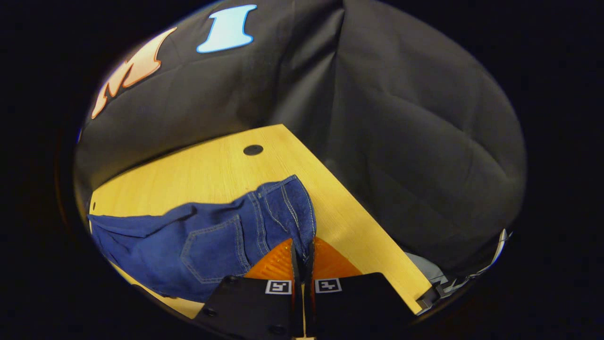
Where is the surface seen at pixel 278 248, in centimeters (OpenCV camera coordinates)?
(-2.1, 7.3, 11.7)

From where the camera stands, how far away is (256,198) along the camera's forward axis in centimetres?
22.9

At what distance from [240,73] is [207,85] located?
0.294ft

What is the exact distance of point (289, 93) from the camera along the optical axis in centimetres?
42.0

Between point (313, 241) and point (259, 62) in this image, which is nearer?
point (313, 241)

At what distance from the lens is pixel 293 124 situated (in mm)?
505

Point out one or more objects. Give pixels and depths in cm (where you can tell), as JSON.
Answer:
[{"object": "waistband", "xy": [283, 207]}, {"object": "back pocket", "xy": [212, 246], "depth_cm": 15.8}]

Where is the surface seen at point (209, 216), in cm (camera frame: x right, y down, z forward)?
(-14.5, 7.6, 19.8)

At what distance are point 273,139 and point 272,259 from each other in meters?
0.366

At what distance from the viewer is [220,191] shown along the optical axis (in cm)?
25.3

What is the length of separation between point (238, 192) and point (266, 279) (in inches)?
8.41

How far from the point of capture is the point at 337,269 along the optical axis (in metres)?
0.080

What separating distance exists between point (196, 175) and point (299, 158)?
24.5 centimetres

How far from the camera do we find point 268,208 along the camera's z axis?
0.694 feet

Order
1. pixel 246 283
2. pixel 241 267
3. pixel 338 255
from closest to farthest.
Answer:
pixel 246 283 → pixel 338 255 → pixel 241 267

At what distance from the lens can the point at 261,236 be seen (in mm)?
179

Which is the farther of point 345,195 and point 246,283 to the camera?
point 345,195

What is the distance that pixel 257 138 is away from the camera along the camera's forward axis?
40.7 cm
